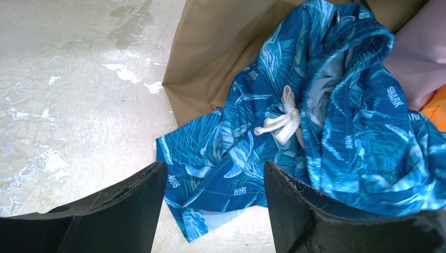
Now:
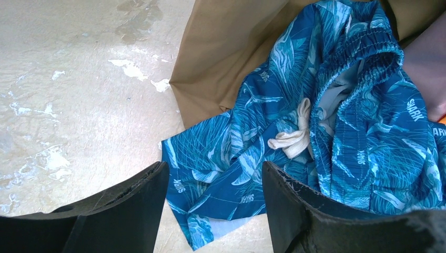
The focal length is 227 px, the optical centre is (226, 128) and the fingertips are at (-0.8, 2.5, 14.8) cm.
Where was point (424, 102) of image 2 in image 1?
[403, 92]
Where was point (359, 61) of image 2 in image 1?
[347, 52]
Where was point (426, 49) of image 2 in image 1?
[401, 49]
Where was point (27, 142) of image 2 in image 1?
[26, 145]
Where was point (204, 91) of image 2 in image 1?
[196, 92]
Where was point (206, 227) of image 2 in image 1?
[201, 220]
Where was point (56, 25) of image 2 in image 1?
[50, 32]
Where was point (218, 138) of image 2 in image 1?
[210, 135]
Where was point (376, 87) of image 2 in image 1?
[360, 77]
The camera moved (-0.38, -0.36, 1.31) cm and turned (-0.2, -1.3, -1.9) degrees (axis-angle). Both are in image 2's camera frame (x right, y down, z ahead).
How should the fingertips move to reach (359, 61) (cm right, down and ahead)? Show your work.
Same point in image 1: (347, 52)
Lens distortion: small
With the camera's turn undone = (347, 52) rotated by (0.2, 1.3, 1.9) degrees = (356, 54)
Shift in y = 54 - 61 = -7 px, too small to triangulate
Depth by eye: about 20.4 cm
Right of the camera: about 12.1 cm
Down from the camera: about -6.1 cm
From the fingertips = (right, down, depth) - fingertips = (12.1, -6.1, 20.4) - (-0.8, 2.5, 14.8) = (12.9, -8.6, 5.6) cm
Between the fingers? no
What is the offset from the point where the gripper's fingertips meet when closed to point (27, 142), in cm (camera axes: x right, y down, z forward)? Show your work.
Same point in image 1: (26, 145)
Lens distortion: small
With the camera's turn undone = (26, 145) rotated by (0.2, 1.3, 1.9) degrees = (35, 137)
Shift in x = 35 - 27 = 8 px, too small to triangulate
Depth by eye: about 22.5 cm
Right of the camera: about -20.0 cm
Down from the camera: about 1.3 cm
From the fingertips = (right, down, depth) - fingertips = (-20.0, 1.3, 22.5) - (-0.8, 2.5, 14.8) = (-19.2, -1.2, 7.7) cm
Between the fingers? no
